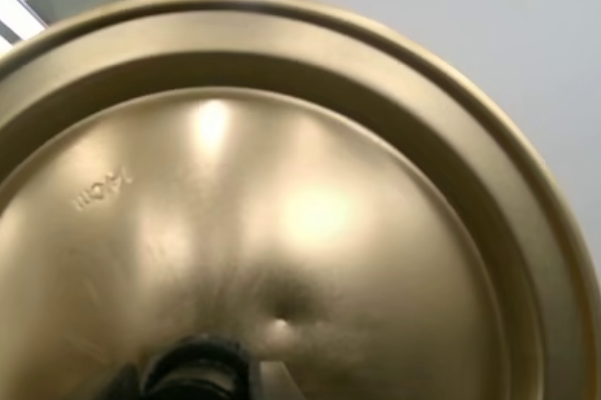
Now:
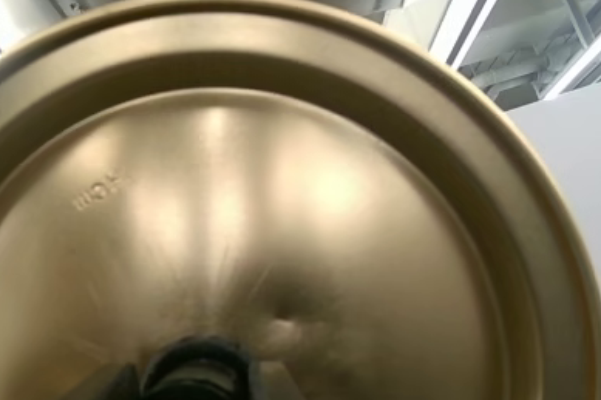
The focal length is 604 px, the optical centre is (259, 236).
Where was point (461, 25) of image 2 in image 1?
out of view
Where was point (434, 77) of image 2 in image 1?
moved
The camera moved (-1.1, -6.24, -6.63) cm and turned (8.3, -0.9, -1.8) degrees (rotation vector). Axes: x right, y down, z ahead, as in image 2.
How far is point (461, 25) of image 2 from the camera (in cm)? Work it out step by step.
Match in image 1: out of view, so can't triangulate
Depth by eye ≈ 291.0 cm
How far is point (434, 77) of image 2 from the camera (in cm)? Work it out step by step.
Match in image 1: it moved, so can't triangulate
Depth by eye ≈ 14.4 cm
